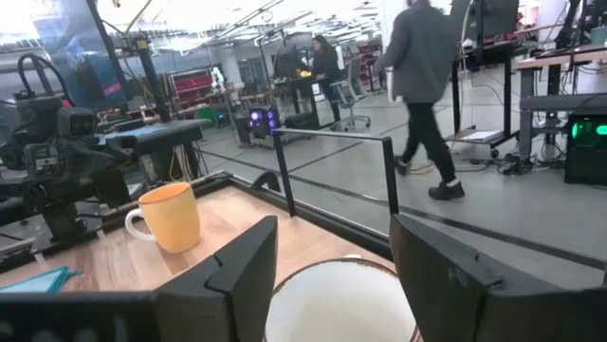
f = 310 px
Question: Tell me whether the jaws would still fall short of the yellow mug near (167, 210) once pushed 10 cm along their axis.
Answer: yep

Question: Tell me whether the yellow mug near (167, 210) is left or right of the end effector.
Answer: I'm going with left.

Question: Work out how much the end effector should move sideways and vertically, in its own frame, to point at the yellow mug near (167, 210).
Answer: It's 22.8 cm left and 16.9 cm down in the gripper's frame.

